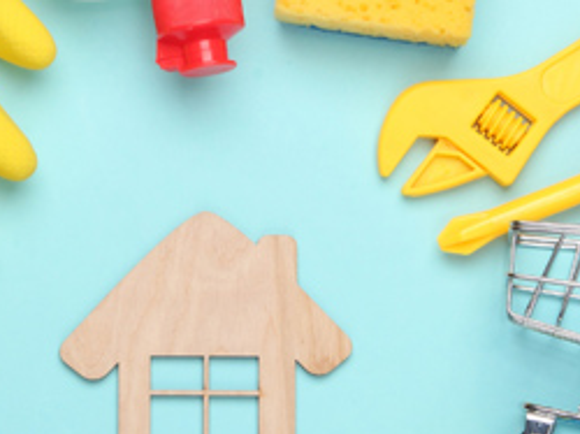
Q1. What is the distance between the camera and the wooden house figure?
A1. approx. 60.6 cm

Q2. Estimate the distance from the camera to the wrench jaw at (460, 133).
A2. approx. 60.0 cm

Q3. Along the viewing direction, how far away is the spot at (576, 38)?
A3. approx. 60.7 cm

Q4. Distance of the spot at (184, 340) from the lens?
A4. approx. 60.6 cm

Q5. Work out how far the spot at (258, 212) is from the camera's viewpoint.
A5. approx. 61.2 cm

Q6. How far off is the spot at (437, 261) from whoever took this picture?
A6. approx. 61.3 cm

